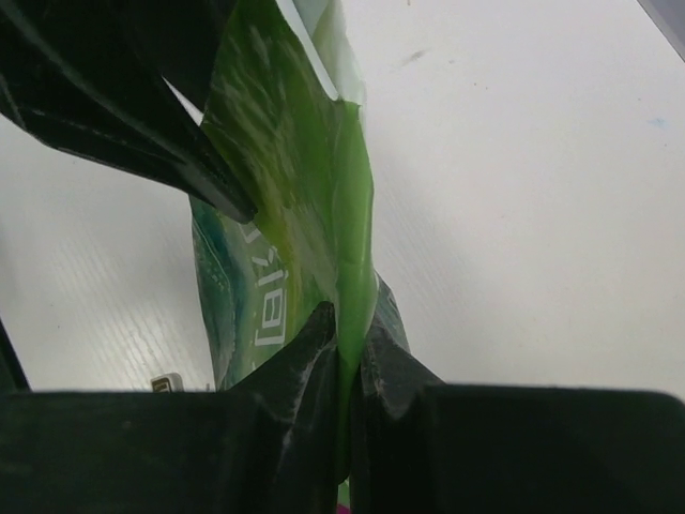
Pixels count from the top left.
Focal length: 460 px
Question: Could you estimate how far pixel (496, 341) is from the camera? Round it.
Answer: 40 cm

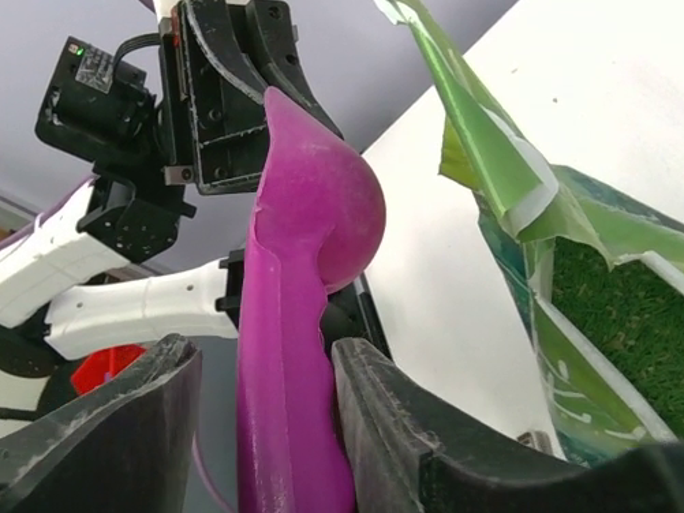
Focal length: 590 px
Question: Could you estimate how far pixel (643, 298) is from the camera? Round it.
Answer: 35 cm

